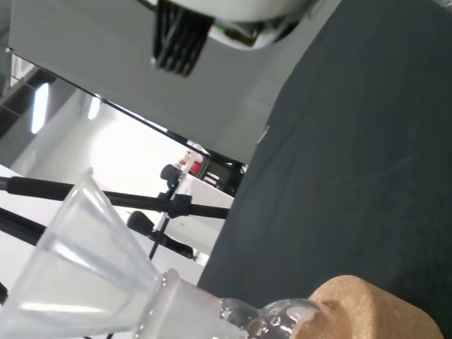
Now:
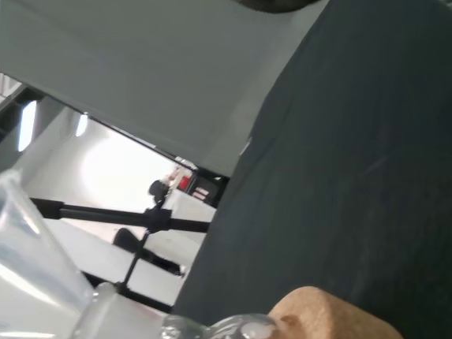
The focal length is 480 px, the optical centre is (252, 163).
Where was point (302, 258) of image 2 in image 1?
[330, 246]
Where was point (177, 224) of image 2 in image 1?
[198, 209]
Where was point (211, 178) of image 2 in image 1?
[223, 163]
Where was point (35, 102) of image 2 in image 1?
[47, 85]
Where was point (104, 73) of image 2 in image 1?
[119, 58]
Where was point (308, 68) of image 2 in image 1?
[328, 58]
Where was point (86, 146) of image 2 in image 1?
[97, 128]
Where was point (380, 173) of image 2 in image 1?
[409, 168]
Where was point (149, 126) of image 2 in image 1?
[163, 111]
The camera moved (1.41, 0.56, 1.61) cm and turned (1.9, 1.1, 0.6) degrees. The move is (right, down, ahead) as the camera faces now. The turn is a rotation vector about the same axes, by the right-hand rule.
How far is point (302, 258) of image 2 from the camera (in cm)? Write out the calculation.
In image 1: (330, 246)
Lens distortion: small
Corrected for the turn = (330, 246) rotated by (-1.9, -1.1, -0.6) degrees = (322, 261)
Parallax in x = 322 − 302 = 20 px
Pixels from centre = 322 − 252 = 70 px
Depth = (focal length × move right − pixels from centre × move ahead) / parallax = (480 × 1.41 − 70 × 1.61) / 20 = (676.8 − 112.7) / 20 = 564.1 / 20 = 28.2 cm
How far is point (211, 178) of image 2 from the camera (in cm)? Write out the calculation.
In image 1: (223, 163)
Lens distortion: small
Corrected for the turn = (223, 163) rotated by (-1.9, -1.1, -0.6) degrees = (214, 179)
Parallax in x = 214 − 211 = 3 px, too small to triangulate
Estimated depth ≈ 322.7 cm
